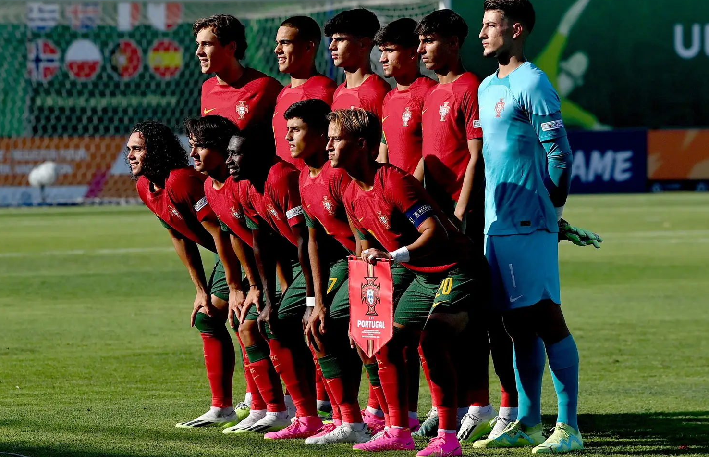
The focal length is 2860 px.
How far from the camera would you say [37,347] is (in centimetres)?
2138

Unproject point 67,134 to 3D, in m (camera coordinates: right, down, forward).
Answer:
(-7.26, -2.37, 72.39)

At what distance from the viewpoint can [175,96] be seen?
71.5 metres

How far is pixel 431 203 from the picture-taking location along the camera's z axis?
12490 mm

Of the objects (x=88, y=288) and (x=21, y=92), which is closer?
(x=88, y=288)

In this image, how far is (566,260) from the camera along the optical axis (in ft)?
118

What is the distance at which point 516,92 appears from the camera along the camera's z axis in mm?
12876

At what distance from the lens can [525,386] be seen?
13541mm

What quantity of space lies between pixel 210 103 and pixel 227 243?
0.96m

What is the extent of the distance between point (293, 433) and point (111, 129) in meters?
57.4

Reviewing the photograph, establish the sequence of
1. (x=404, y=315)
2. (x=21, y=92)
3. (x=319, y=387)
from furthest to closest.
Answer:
(x=21, y=92)
(x=319, y=387)
(x=404, y=315)

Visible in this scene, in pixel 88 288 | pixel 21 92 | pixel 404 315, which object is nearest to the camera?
pixel 404 315

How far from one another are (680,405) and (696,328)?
7297mm

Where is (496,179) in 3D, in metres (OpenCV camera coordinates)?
(0.65, -0.22, 13.06)

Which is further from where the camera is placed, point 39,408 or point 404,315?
point 39,408

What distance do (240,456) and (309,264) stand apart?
39.3 inches

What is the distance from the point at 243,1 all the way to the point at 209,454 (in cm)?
4154

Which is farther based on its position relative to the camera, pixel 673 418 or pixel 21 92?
pixel 21 92

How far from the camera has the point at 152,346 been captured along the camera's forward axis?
21.5m

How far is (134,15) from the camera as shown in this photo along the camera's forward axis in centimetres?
6872

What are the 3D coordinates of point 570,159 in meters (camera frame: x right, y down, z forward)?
(0.97, -0.31, 12.90)

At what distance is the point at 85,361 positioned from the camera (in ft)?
65.2

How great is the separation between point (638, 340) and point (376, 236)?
9.59 metres
